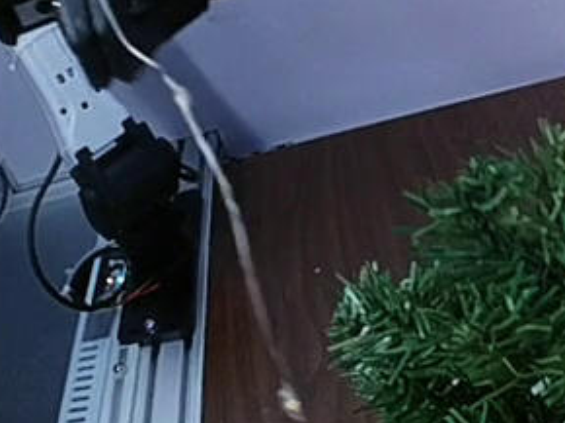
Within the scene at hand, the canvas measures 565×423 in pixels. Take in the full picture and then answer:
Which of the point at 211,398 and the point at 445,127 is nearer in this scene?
the point at 211,398

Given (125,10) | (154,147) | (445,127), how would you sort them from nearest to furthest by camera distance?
1. (125,10)
2. (154,147)
3. (445,127)

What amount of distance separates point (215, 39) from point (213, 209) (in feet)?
0.618

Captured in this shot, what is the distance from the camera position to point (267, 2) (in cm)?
68.9

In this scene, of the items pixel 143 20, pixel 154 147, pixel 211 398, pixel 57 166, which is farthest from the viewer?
pixel 57 166

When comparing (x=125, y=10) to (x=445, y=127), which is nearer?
(x=125, y=10)

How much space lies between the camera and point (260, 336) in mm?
537

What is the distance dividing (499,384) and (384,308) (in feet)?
0.171

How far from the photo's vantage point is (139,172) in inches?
21.02

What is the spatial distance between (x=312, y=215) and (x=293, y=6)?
233 mm

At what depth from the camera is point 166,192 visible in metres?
0.558

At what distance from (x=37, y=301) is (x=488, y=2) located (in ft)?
1.921

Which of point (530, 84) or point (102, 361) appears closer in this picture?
point (102, 361)

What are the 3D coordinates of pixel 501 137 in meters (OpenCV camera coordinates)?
(0.224, -0.074, 0.647)

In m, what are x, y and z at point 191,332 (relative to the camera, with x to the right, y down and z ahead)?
(-0.077, 0.104, 0.558)

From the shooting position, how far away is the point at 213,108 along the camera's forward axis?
0.766m

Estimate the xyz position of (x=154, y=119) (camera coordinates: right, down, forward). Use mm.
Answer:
(-152, -108, 771)

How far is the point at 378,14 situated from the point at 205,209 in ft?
0.935

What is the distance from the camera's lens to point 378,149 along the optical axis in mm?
687

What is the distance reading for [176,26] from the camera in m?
0.175

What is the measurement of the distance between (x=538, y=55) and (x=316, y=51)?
0.887 ft

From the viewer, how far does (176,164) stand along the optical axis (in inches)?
21.87

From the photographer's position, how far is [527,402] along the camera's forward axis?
0.229m
